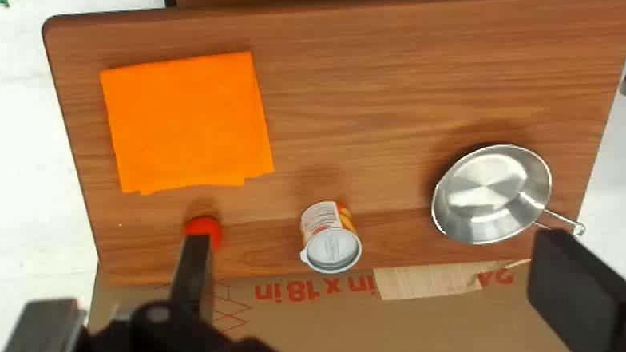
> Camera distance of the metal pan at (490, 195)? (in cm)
67.6 cm.
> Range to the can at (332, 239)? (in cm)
Depth: 63.2 cm.
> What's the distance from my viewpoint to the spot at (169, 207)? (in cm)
Maybe 66.8 cm.
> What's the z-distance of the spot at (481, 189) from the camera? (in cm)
67.2 cm, roughly.
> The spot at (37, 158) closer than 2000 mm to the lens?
yes
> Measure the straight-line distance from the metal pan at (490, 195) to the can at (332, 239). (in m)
About 0.190 m, straight-line.
